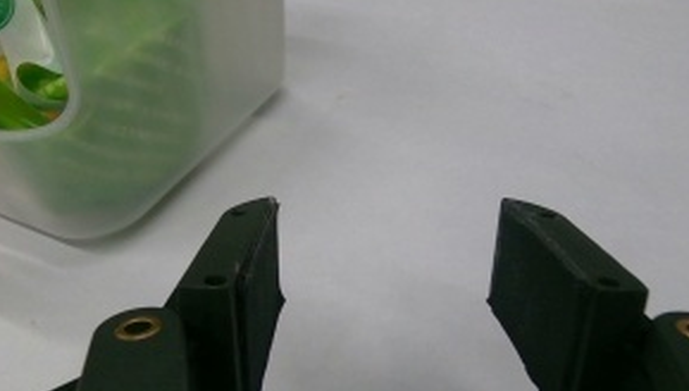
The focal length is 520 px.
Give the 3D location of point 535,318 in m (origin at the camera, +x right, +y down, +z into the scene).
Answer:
(0.032, 0.021, 0.087)

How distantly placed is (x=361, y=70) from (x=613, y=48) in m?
0.131

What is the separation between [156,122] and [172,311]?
108 millimetres

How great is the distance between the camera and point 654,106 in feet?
0.749

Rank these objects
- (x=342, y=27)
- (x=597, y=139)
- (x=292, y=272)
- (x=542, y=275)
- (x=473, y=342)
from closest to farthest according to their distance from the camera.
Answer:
(x=542, y=275), (x=473, y=342), (x=292, y=272), (x=597, y=139), (x=342, y=27)

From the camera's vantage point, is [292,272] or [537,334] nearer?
[537,334]

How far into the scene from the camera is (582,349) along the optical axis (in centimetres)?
7.4

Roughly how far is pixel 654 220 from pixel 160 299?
0.540 ft

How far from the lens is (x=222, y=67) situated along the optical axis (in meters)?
0.192

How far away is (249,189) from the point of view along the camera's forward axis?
19.6cm

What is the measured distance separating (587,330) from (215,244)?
0.194ft

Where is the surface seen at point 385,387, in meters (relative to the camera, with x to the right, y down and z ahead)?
(0.011, 0.050, 0.132)

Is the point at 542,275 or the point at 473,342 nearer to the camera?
the point at 542,275

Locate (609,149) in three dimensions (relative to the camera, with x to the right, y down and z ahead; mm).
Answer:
(105, -18, 207)

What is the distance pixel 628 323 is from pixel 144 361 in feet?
0.217

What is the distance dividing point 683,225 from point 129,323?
17.6cm

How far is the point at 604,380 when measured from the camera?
0.075 metres

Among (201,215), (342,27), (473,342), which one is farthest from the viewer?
(342,27)

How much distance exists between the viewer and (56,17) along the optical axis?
0.404ft

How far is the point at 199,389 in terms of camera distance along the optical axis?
7.5 cm

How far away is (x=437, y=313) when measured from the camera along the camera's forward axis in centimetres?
15.0

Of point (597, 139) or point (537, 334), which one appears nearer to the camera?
point (537, 334)

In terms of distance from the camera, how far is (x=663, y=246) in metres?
0.166
